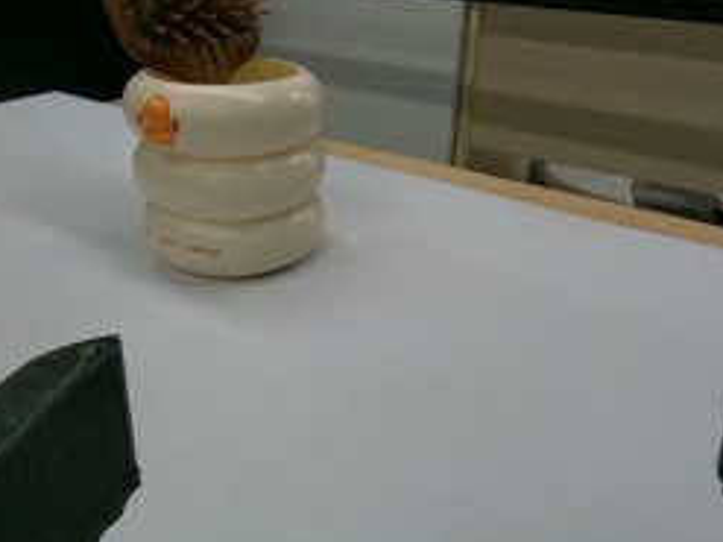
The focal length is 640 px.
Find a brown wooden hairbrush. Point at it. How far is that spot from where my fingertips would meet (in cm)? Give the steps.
Where the fingertips would meet: pixel (417, 356), depth ≈ 11.2 cm
Brown wooden hairbrush: pixel (185, 10), depth ≈ 31.5 cm
Ahead = object depth - fingertip depth = 31.5 - 11.2 = 20.3 cm
Right of the fingertips ≈ -9.9 cm
Down from the fingertips ≈ -16.0 cm
Total distance = √(ahead² + right² + down²) = √(20.3² + (-9.9)² + (-16.0)²) = 27.7 cm
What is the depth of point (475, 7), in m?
1.415
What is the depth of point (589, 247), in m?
0.392
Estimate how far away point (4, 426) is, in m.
0.066
